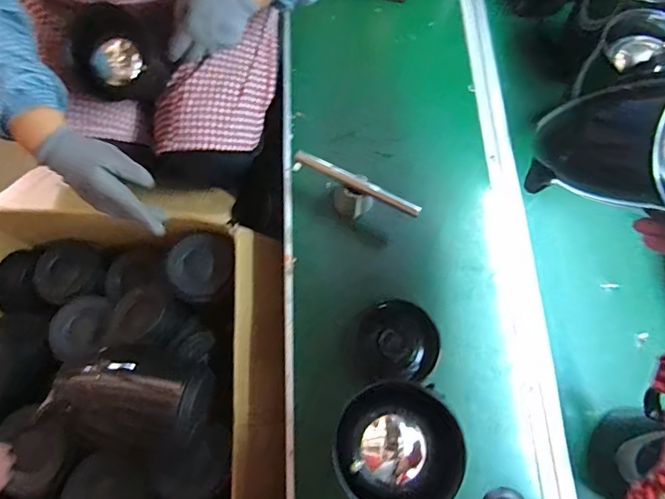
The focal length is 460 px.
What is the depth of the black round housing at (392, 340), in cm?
66.7
